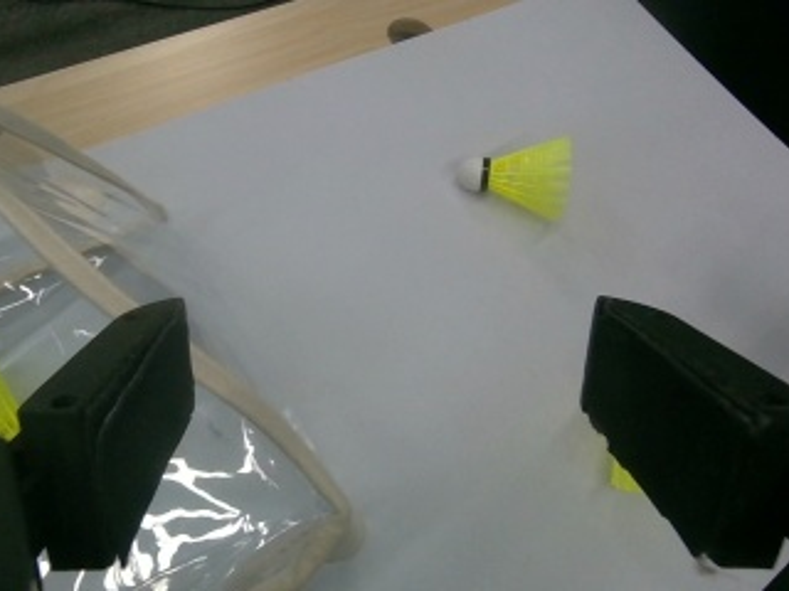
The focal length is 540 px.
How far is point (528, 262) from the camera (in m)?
0.414
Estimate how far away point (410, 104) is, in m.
0.458
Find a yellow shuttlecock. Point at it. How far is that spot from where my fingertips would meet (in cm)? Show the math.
Where the fingertips would meet: at (384, 326), depth ≈ 11.2 cm
Yellow shuttlecock: at (526, 176), depth ≈ 40.1 cm
Forward = object depth − fingertip depth = 40.1 − 11.2 = 28.9 cm
Right of the fingertips ≈ 13.4 cm
Down from the fingertips ≈ -9.6 cm
Straight-line distance = √(forward² + right² + down²) = √(28.9² + 13.4² + (-9.6)²) = 33.3 cm
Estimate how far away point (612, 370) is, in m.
0.088
